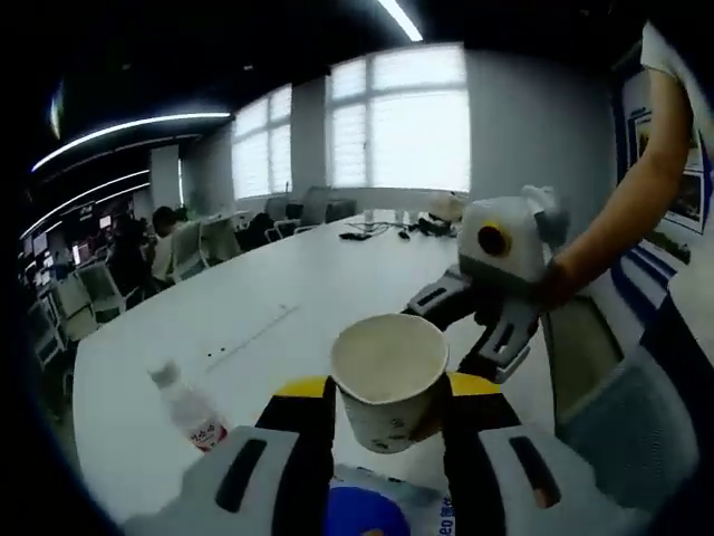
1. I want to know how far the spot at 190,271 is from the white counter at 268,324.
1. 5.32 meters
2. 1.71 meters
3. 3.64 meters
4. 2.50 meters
2. 1.71 meters
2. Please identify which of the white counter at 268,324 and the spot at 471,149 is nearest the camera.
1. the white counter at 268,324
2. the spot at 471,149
1. the white counter at 268,324
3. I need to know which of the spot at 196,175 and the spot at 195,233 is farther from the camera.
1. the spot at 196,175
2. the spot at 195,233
1. the spot at 196,175
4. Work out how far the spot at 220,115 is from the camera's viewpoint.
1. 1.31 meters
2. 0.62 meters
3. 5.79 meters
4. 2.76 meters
4. 2.76 meters
